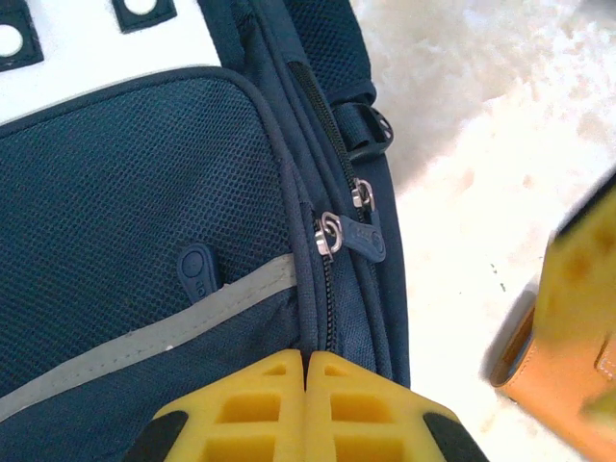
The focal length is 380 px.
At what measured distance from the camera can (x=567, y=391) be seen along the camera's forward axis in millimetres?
232

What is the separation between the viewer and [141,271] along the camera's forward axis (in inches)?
4.82

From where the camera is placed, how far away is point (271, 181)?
0.411 ft

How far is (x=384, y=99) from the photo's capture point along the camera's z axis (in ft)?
0.878

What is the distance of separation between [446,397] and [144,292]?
0.658 ft

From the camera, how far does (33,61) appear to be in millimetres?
144

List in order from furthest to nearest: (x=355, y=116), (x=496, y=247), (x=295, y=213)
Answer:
1. (x=496, y=247)
2. (x=355, y=116)
3. (x=295, y=213)

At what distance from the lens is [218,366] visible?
0.114 meters

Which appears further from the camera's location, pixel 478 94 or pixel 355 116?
pixel 478 94

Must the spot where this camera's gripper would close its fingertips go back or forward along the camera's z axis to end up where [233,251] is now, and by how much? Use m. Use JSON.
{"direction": "forward", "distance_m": 0.027}

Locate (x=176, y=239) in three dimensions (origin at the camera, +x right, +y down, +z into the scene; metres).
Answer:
(-0.041, 0.002, 0.124)

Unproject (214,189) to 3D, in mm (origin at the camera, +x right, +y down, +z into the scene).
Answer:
(-29, -15, 127)

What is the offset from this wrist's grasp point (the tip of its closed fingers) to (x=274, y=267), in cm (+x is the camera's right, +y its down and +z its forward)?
(-0.9, -2.4, 2.1)

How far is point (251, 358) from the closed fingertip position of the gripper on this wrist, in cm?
2.6

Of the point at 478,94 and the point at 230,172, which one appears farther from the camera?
the point at 478,94

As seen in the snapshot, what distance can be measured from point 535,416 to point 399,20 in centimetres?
29.1

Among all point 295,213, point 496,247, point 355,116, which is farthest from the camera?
point 496,247

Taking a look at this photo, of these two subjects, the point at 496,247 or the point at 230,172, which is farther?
the point at 496,247

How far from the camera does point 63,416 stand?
0.382 ft

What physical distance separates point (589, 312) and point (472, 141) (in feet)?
0.604

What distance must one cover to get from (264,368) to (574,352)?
244 mm

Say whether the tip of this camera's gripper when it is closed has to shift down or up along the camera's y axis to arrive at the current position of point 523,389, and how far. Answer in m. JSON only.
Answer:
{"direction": "down", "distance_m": 0.061}

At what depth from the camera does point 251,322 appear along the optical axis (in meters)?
0.113

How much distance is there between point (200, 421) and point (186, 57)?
0.453 ft

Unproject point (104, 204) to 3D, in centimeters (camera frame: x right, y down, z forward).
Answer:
(-6.9, -1.0, 13.1)

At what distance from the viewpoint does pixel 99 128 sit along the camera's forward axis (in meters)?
0.139

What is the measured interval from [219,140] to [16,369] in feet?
0.321
